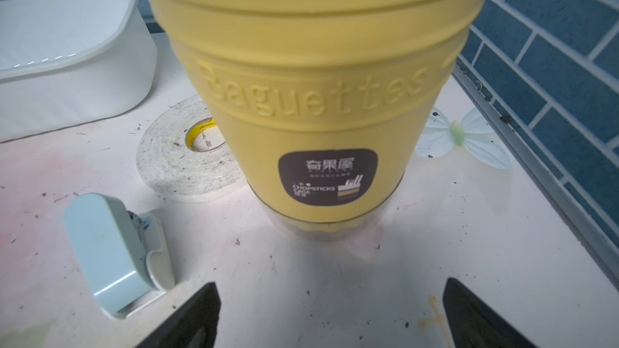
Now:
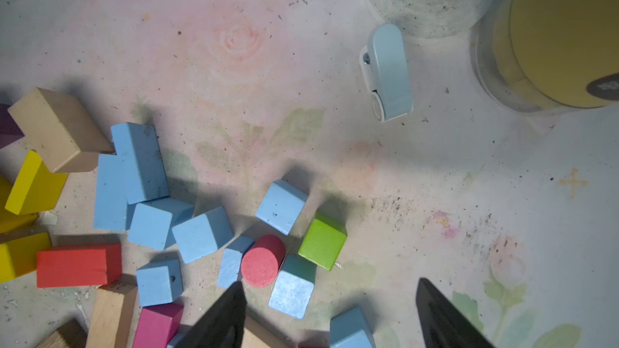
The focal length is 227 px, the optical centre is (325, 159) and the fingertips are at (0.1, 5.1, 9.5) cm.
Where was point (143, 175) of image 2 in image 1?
out of view
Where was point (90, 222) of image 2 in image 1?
out of view
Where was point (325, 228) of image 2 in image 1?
out of view
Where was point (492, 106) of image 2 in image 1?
[297, 243]
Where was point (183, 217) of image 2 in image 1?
out of view
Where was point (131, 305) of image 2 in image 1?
out of view
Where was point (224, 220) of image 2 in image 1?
out of view
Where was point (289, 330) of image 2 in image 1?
out of view
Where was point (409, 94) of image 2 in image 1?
[133, 270]
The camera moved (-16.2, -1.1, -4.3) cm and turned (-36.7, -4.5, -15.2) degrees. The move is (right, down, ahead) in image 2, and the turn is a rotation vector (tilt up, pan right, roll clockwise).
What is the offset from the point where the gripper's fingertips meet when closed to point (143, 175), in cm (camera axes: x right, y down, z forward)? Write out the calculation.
In image 1: out of view, so can't triangulate
Depth by eye ≈ 18.8 cm
Right of the camera = (x - centre x) × depth / focal length = (143 - 325) × 18.8 / 227 = -15.1 cm
Down from the camera = (y - centre y) × depth / focal length = (175 - 159) × 18.8 / 227 = 1.3 cm
Offset = (right, down, depth) - fingertips = (-15.1, 1.3, 18.8) - (0.1, 5.1, 9.5) = (-15.2, -3.8, 9.3) cm
Between the fingers? no
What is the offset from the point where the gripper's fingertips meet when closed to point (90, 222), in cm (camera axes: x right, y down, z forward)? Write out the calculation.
In image 1: out of view, so can't triangulate
Depth by eye ≈ 21.1 cm
Right of the camera ≈ -22.0 cm
Down from the camera ≈ 5.5 cm
Offset = (right, down, depth) - fingertips = (-22.0, 5.5, 21.1) - (0.1, 5.1, 9.5) = (-22.1, 0.4, 11.6) cm
Between the fingers? no
